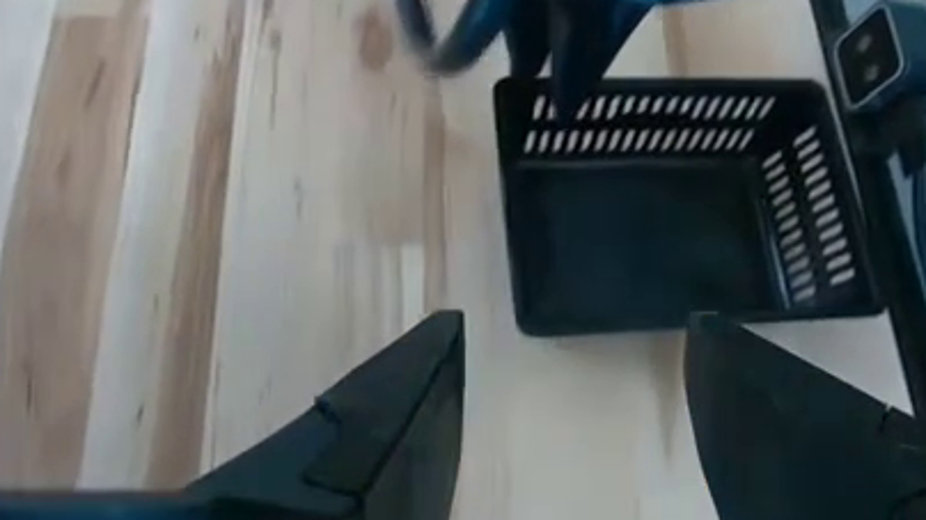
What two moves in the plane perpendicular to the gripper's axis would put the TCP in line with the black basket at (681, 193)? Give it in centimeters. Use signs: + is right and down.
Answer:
(7.0, 6.0)
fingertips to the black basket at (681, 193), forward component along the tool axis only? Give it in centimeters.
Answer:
26.0
